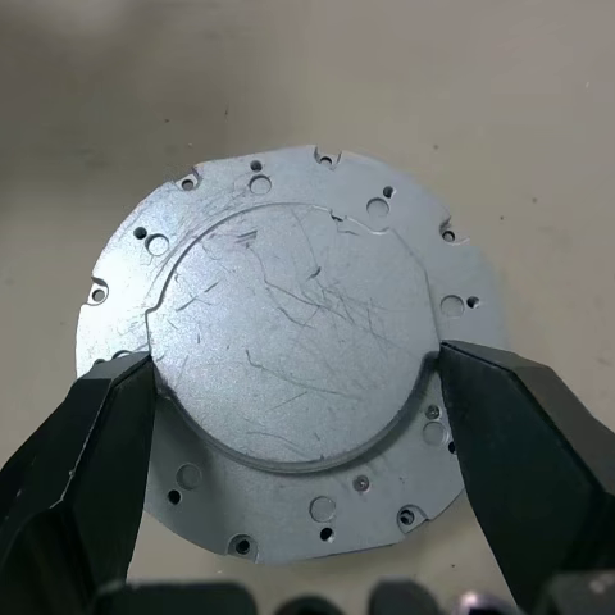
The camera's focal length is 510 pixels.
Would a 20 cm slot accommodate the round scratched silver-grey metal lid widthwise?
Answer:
yes
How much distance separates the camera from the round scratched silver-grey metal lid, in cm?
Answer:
10.0 cm
